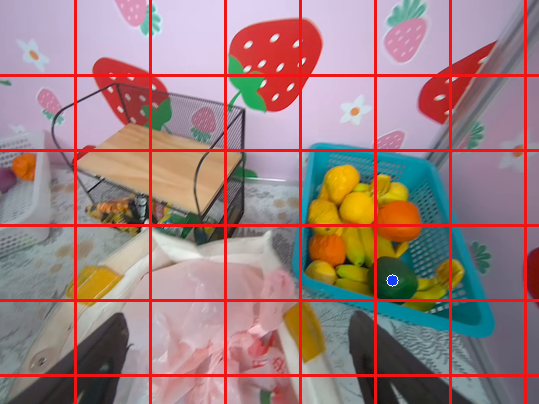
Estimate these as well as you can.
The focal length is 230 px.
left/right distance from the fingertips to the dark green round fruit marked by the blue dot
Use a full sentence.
The off-center distance of the dark green round fruit marked by the blue dot from the gripper centerline is 0.236 metres to the right.
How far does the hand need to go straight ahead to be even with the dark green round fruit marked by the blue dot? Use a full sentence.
Ignoring sideways offset, the dark green round fruit marked by the blue dot is ahead of the fingertips along the approach axis by 0.187 metres.
